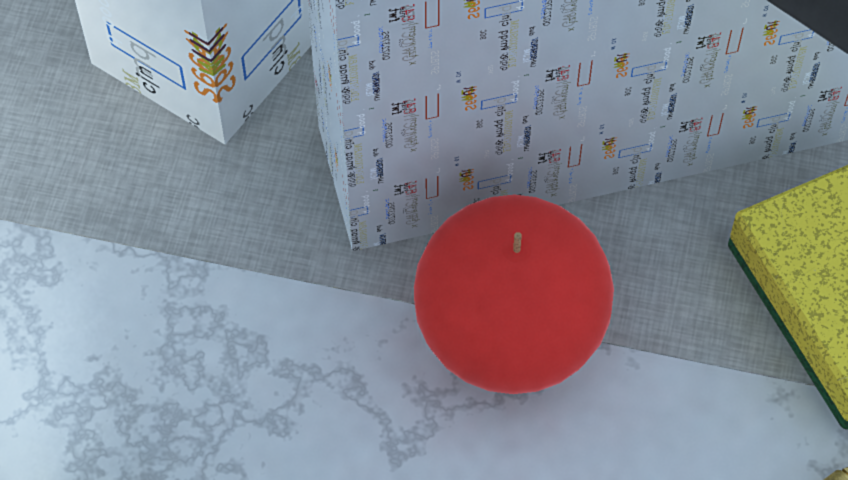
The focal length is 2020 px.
At what distance from the camera does the spot at pixel (498,41) appear? Round it.
0.68 m
What's the distance between the spot at pixel (129,57) and the spot at pixel (803,256)? Round it.
0.27 m
Using depth, how far is the spot at pixel (498,41) from the spot at pixel (675,103)? Round it.
0.10 m
From where this photo was taken, how far away is the spot at pixel (675,103)? Round it.
0.74 m
Give the depth of the spot at pixel (675,452) relative to the camera. Round it.
0.74 m
how far apart the spot at pixel (675,452) and the spot at pixel (571,424)
Round it.
0.04 m
Along the viewing direction, how far away is the spot at pixel (803,256)? Round it.
0.75 m
